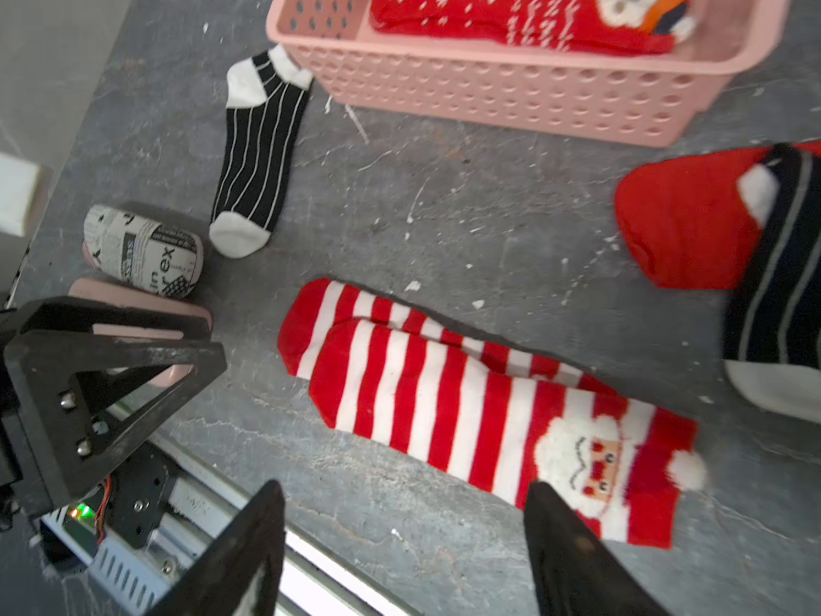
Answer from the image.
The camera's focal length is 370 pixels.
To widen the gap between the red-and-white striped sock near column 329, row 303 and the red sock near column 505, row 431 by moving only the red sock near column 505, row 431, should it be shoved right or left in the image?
right
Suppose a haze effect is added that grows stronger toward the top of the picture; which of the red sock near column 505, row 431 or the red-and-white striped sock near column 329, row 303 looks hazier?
the red-and-white striped sock
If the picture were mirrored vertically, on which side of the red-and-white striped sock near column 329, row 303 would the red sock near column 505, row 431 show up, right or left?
right
